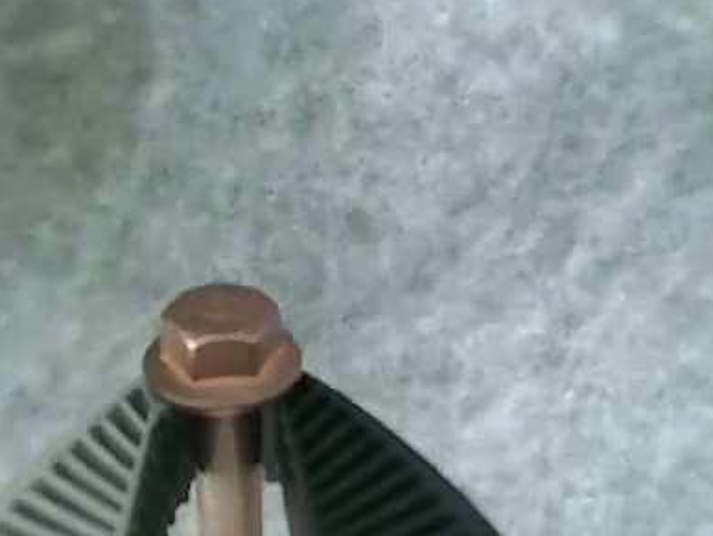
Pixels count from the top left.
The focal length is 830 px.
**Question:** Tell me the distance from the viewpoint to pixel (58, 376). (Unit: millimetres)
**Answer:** Close to 135 millimetres.

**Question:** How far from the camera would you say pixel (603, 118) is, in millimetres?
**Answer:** Somewhere near 123 millimetres.

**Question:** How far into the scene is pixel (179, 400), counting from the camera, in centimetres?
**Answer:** Roughly 10.9 centimetres.

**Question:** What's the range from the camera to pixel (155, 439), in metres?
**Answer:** The depth is 0.104 metres.

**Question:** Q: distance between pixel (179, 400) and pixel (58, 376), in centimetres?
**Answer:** About 3.7 centimetres.

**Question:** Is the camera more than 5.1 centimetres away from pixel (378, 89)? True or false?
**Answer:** true

